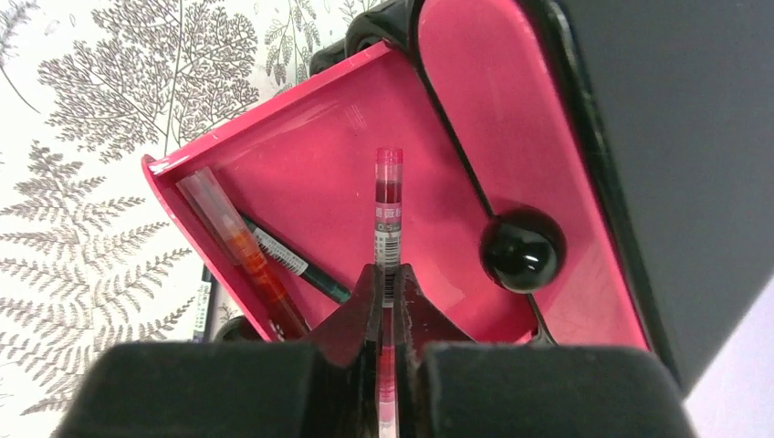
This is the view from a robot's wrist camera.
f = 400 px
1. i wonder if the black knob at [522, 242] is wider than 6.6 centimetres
no
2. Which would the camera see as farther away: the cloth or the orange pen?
the cloth
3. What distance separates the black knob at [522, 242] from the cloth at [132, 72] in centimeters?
21.4 centimetres
